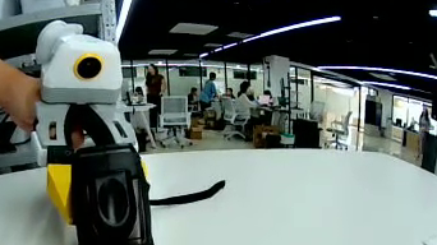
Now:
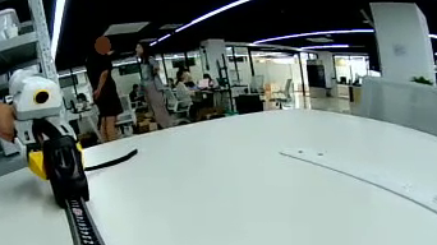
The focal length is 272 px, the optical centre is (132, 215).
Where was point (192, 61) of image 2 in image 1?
[253, 75]
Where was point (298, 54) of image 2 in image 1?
[359, 87]
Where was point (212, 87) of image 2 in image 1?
[272, 105]
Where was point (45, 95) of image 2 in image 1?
[95, 64]
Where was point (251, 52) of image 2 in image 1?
[313, 77]
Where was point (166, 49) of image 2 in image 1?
[230, 57]
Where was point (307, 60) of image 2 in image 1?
[366, 95]
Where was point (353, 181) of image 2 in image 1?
out of view
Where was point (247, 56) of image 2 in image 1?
[308, 80]
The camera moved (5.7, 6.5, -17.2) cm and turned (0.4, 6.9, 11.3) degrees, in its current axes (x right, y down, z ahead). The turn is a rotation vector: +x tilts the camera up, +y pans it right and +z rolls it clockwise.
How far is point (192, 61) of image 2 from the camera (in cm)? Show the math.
Match in image 1: (253, 75)
Lens distortion: too large to triangulate
Depth by eye ~ 517.7 cm
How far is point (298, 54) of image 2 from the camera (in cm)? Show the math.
Match in image 1: (359, 87)
Lens distortion: too large to triangulate
Depth by eye ~ 459.5 cm
